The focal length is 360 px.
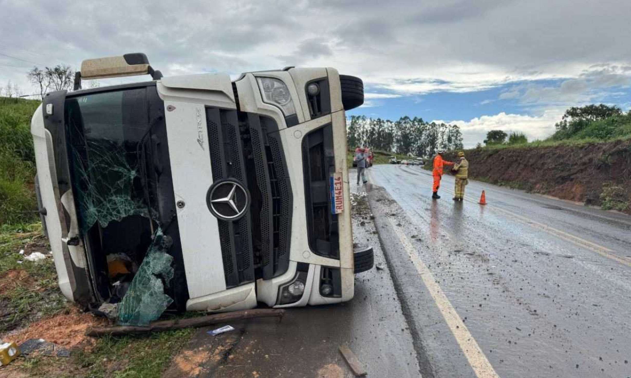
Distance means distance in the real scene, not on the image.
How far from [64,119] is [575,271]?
17.7ft

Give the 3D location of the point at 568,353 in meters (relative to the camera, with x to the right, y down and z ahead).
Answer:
(1.77, 1.16, 2.53)

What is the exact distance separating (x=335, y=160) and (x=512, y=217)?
259 inches

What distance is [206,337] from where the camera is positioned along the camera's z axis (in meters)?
2.75

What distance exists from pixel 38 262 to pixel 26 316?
151 centimetres

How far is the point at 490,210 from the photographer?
8.82 metres

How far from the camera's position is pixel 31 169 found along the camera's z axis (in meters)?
8.29

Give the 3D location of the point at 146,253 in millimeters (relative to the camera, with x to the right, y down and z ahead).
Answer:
(-1342, 516, 2864)

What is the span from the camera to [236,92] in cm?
278

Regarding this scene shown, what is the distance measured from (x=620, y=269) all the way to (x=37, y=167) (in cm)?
610

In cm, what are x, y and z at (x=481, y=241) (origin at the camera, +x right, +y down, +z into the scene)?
(261, 82, 568)

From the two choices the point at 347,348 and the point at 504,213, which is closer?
the point at 347,348

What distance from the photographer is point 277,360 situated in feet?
8.08

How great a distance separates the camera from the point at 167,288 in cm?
289

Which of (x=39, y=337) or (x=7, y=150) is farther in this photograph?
(x=7, y=150)

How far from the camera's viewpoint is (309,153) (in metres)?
2.88

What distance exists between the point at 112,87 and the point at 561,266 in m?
5.21

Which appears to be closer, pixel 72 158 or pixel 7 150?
pixel 72 158

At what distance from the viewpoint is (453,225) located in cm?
692

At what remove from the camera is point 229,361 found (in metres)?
2.45

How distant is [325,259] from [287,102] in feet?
4.26
